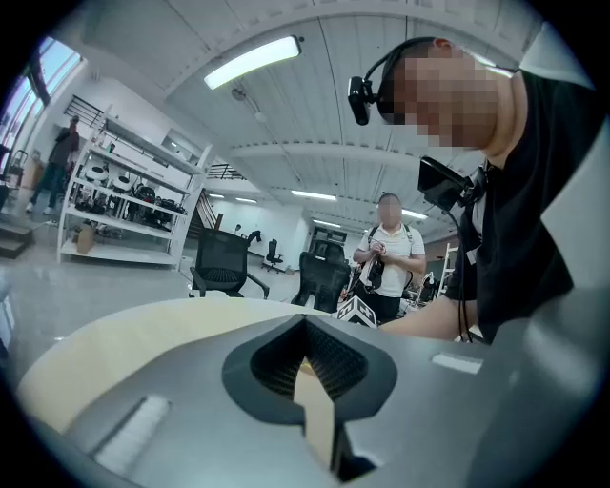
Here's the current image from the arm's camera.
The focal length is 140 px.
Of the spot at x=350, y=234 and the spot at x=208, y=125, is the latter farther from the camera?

no

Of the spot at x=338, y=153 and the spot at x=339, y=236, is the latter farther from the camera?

yes

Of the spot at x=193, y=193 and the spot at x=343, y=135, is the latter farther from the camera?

no

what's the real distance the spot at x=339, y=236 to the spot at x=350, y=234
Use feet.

approximately 1.2 feet

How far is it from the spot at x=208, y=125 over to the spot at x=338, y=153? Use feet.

approximately 8.9 feet

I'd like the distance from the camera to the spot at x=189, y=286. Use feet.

approximately 6.2 feet

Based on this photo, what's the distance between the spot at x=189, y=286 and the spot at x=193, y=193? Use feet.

approximately 5.8 feet

